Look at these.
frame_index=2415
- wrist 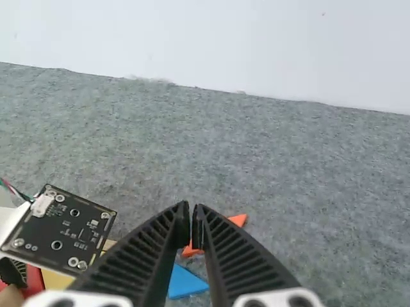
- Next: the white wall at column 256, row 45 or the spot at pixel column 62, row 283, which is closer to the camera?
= spot at pixel column 62, row 283
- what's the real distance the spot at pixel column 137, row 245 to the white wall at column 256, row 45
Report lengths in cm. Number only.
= 36.9
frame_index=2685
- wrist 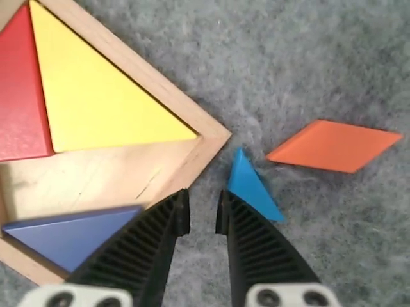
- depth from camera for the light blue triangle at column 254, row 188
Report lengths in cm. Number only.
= 15.0
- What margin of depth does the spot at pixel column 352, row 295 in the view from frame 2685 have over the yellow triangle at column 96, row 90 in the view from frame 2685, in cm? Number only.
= 3.8
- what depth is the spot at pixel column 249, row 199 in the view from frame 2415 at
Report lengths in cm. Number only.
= 29.4
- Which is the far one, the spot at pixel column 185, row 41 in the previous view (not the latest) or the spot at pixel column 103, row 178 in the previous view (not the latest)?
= spot at pixel column 185, row 41 in the previous view (not the latest)
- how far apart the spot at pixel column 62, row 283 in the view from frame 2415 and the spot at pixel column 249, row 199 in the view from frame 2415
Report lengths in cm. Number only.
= 17.6
